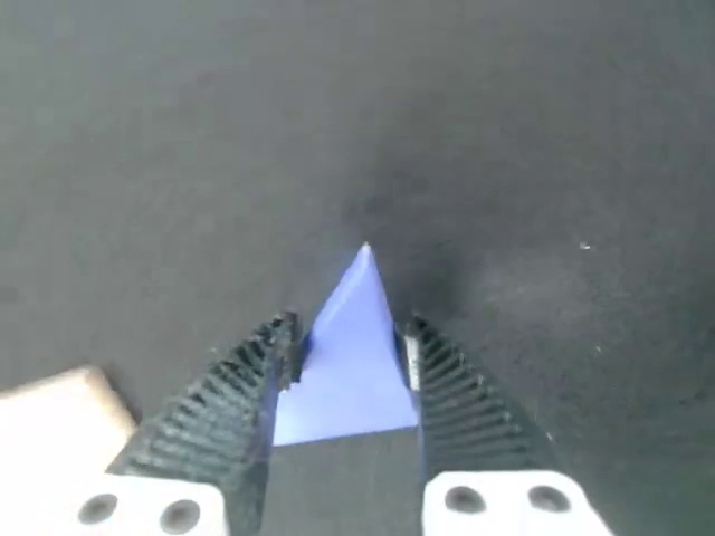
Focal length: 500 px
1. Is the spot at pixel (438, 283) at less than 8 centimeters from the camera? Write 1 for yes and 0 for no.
0
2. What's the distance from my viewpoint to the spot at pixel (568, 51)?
Roughly 12.2 centimeters
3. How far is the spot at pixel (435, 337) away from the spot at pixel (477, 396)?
Roughly 2.2 centimeters
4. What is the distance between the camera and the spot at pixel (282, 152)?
Roughly 13.4 centimeters
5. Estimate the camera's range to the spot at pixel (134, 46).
Roughly 12.7 centimeters
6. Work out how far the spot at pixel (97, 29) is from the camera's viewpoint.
Roughly 12.7 centimeters
